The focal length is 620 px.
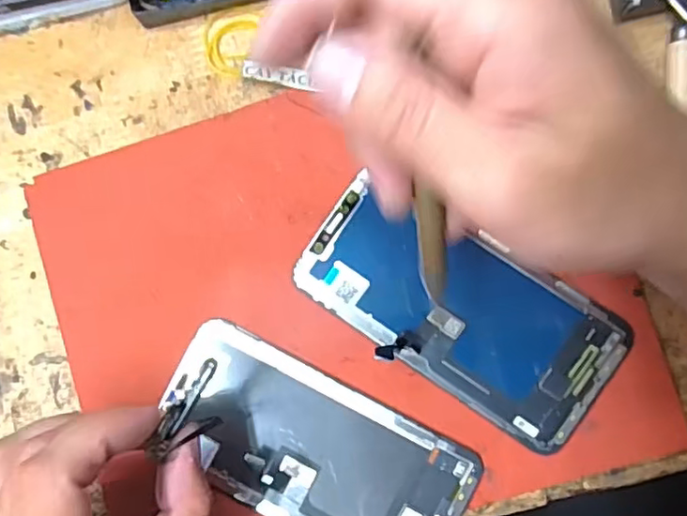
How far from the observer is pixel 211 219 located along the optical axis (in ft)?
0.954

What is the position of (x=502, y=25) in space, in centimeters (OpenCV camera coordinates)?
(3.8, -5.5, 15.7)

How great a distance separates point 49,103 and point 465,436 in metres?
0.253

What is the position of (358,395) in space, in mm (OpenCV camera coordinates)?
(7, 62, 275)

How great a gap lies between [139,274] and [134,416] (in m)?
0.094

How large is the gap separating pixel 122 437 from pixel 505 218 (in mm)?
139

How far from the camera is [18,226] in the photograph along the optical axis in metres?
0.301

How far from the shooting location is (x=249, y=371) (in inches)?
10.90

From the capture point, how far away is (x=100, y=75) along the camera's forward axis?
310 mm

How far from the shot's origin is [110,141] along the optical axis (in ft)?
1.005

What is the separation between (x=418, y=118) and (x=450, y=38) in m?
0.020

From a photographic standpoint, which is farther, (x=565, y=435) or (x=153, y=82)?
(x=153, y=82)

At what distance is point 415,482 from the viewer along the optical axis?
26.6cm

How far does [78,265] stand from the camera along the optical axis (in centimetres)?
28.9

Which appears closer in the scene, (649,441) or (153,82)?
(649,441)

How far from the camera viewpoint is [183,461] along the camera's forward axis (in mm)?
224

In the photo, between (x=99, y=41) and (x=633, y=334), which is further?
(x=99, y=41)

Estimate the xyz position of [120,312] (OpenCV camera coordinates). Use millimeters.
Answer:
(-103, 26, 285)

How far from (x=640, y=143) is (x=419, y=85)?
5.7 centimetres

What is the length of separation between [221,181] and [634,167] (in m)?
0.184

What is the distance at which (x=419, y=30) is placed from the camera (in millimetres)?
168
